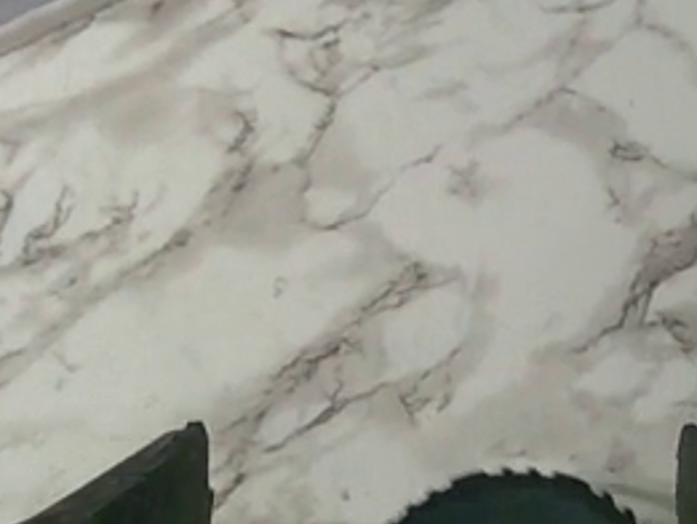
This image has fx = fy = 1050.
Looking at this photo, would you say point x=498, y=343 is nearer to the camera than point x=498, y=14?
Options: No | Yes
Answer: Yes
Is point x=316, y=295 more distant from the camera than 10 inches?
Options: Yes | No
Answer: Yes
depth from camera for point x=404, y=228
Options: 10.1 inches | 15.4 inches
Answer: 15.4 inches
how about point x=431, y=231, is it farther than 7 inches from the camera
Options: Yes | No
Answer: Yes
